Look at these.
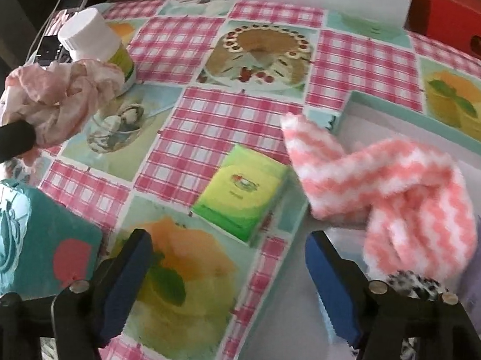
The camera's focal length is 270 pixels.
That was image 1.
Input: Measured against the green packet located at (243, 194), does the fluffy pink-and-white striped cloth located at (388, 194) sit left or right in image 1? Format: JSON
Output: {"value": "right"}
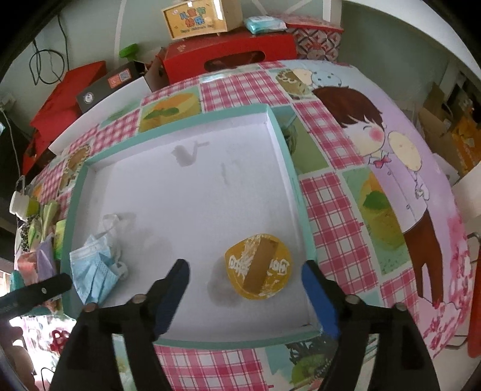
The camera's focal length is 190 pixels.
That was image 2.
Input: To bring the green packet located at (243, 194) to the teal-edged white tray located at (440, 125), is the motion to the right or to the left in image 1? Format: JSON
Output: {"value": "right"}
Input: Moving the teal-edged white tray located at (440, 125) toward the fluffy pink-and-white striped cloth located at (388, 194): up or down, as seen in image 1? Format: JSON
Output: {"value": "down"}
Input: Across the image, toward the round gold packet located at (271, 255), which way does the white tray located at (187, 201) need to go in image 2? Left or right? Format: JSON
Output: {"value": "right"}
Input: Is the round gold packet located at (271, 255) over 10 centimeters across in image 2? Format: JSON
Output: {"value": false}
